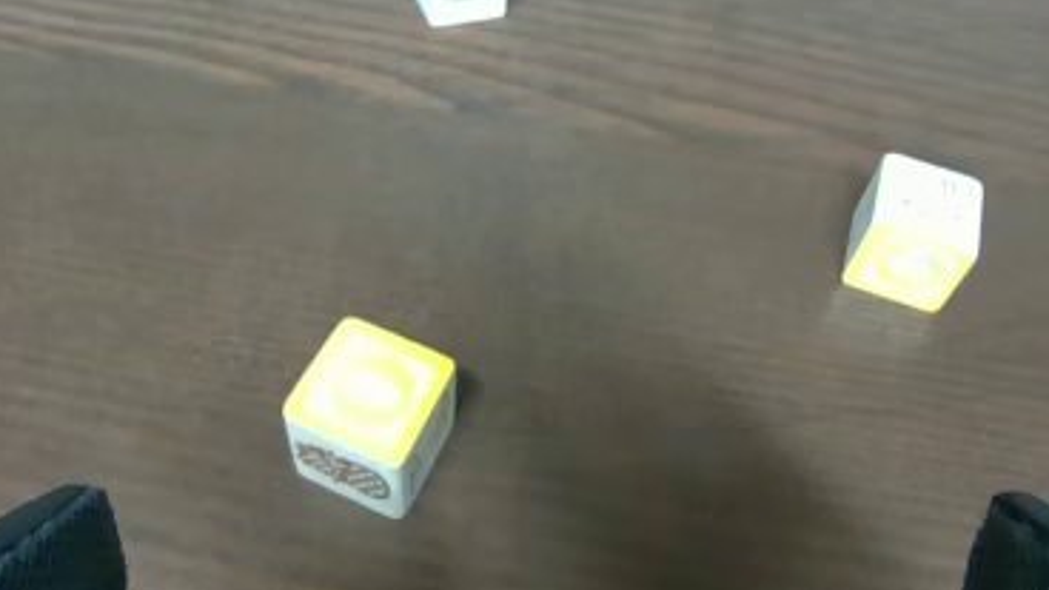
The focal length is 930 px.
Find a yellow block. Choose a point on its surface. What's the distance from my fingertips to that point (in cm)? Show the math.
Where the fingertips would meet: pixel (527, 540), depth ≈ 9.5 cm
Yellow block: pixel (374, 380), depth ≈ 20.9 cm
Forward = object depth - fingertip depth = 20.9 - 9.5 = 11.4 cm
Right of the fingertips ≈ -3.6 cm
Down from the fingertips ≈ 0.4 cm
Distance = √(forward² + right² + down²) = √(11.4² + (-3.6)² + 0.4²) = 12.0 cm
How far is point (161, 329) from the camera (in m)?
0.25
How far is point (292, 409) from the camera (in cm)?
20.5
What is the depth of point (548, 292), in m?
0.27
